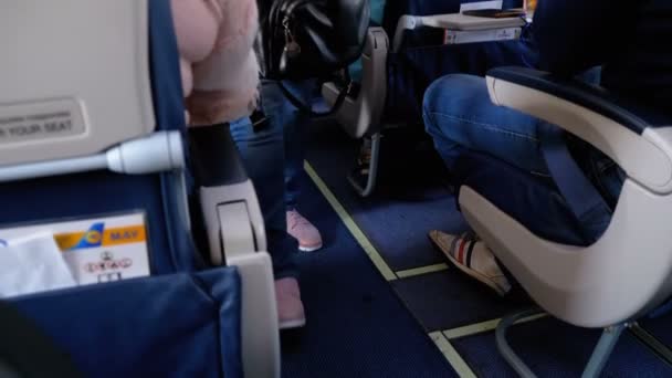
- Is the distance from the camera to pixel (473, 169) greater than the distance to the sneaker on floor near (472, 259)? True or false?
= False.
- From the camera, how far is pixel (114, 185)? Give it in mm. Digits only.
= 1114
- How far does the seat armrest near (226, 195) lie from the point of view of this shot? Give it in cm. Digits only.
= 123.0
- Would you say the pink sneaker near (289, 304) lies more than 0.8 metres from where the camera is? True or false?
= True.
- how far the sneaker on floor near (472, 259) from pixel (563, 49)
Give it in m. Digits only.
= 0.716
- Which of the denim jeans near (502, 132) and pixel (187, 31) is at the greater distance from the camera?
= denim jeans near (502, 132)
